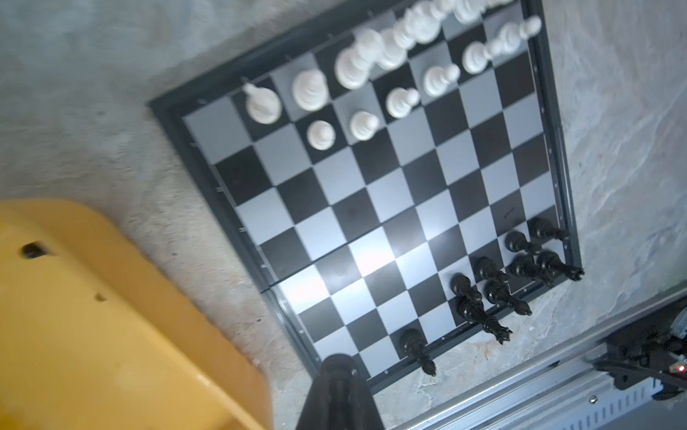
Q: Estimate depth: the surface at column 657, row 190.
A: About 0.278 m.
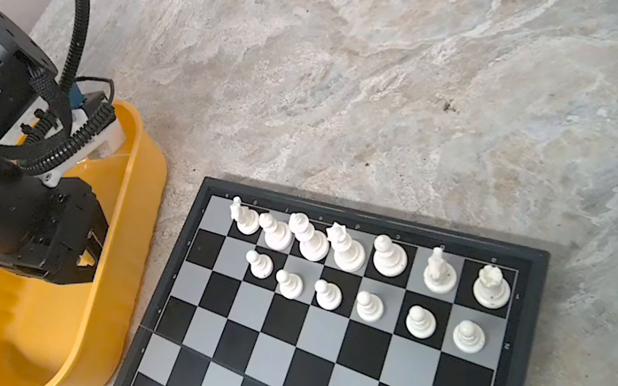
Q: Estimate depth: the surface at column 537, row 26.
A: About 0.404 m.
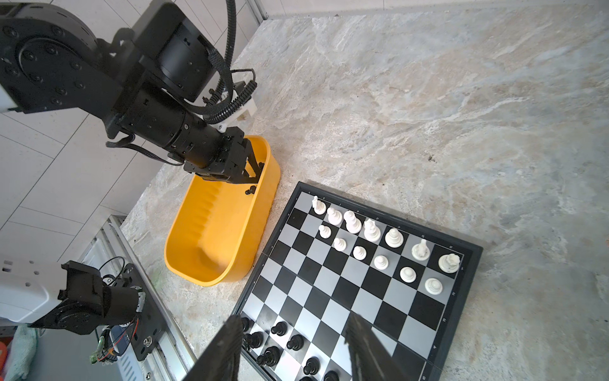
Q: Estimate depth: the surface at column 493, row 290.
A: About 0.230 m.
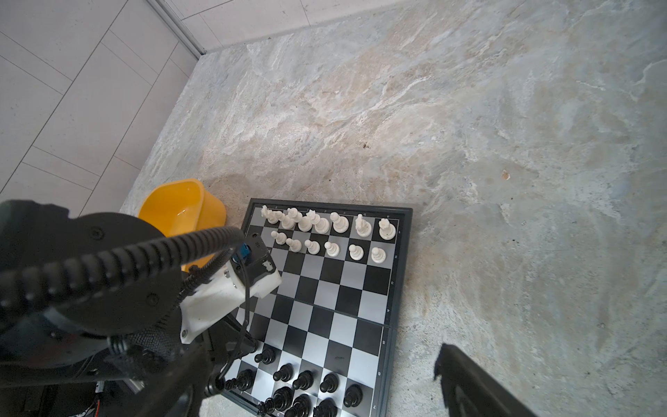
Q: Estimate depth: the surface at column 218, row 130.
A: About 0.531 m.
